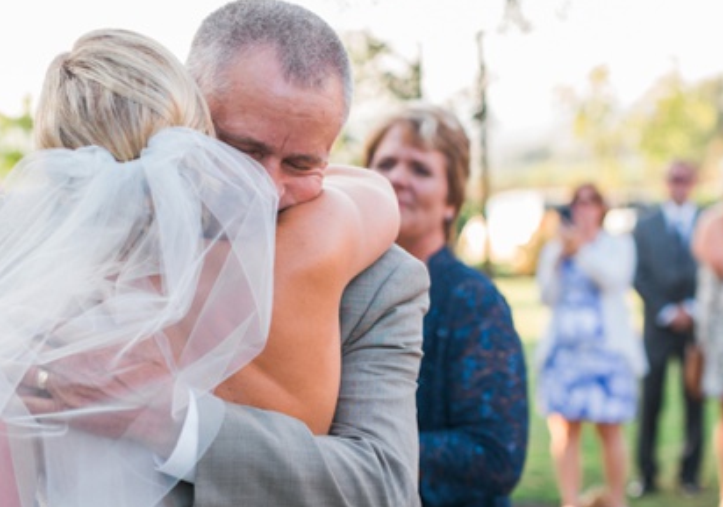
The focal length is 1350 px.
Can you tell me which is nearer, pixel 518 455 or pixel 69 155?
pixel 69 155

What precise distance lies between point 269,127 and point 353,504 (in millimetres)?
556

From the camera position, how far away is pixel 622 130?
3351 centimetres

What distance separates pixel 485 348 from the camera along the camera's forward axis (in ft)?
10.9

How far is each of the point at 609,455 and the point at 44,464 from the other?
7248mm

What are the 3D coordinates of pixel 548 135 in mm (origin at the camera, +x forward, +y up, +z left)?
(55389, 4700, -7481)

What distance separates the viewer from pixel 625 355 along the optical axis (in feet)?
29.5

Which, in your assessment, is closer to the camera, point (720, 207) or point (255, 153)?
point (255, 153)

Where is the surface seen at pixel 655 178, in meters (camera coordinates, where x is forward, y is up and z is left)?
(47.86, 2.58, -10.14)

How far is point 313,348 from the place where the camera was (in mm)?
1992

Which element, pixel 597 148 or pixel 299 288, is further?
pixel 597 148

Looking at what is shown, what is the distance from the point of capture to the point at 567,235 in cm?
923

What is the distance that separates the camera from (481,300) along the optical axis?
337cm

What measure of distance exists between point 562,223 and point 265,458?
24.7 feet

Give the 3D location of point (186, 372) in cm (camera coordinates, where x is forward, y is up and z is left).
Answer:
(190, -17, 25)

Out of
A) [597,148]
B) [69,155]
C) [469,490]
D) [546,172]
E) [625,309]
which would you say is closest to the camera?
[69,155]

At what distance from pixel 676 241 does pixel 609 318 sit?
4.90 feet

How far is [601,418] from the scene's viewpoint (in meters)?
8.66

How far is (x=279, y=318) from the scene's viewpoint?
196 centimetres

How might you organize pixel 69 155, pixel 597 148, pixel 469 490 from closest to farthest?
pixel 69 155 < pixel 469 490 < pixel 597 148

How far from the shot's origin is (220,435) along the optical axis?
6.15ft

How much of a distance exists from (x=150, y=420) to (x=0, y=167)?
4.31 metres

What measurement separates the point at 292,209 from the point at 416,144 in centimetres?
157
